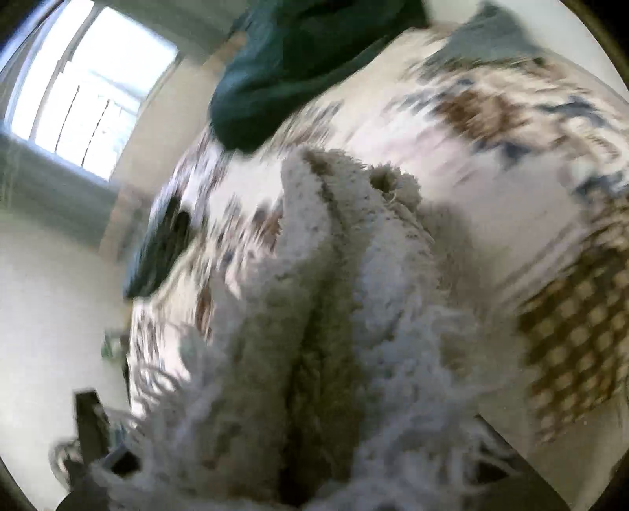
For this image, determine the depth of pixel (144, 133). 131.7 centimetres.
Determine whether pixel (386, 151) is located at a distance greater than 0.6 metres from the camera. No.
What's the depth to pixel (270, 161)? 51.0 centimetres.
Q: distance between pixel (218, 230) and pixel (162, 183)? 171.7 centimetres.
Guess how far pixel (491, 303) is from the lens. 16.8 centimetres.
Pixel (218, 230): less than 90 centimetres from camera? Yes.
